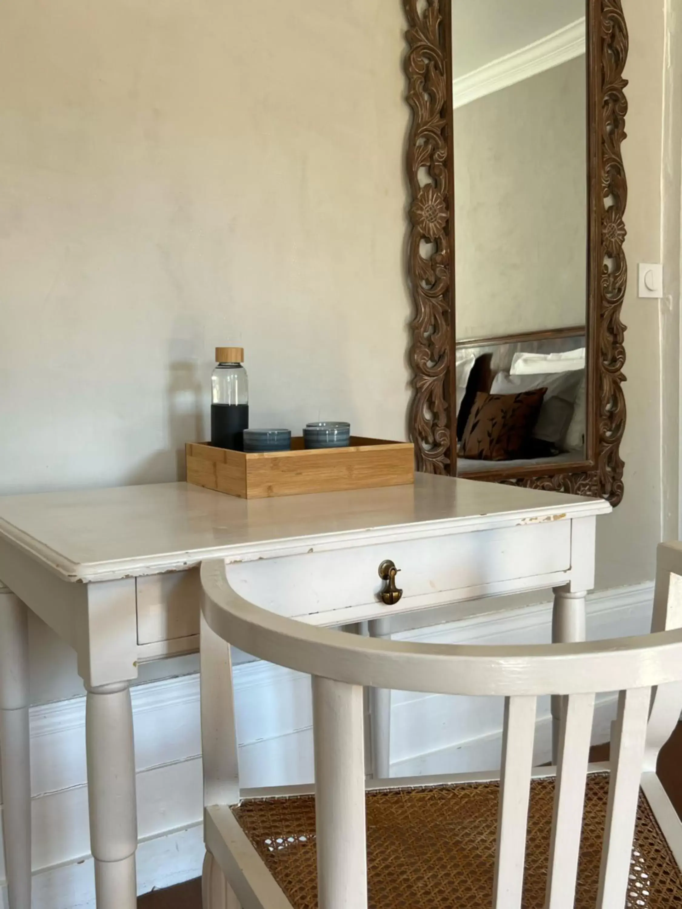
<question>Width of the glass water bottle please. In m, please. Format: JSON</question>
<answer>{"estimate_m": 0.06}</answer>
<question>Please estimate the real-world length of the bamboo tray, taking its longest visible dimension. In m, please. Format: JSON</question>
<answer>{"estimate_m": 0.34}</answer>
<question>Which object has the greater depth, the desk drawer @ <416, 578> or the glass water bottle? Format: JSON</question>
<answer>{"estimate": "glass water bottle"}</answer>
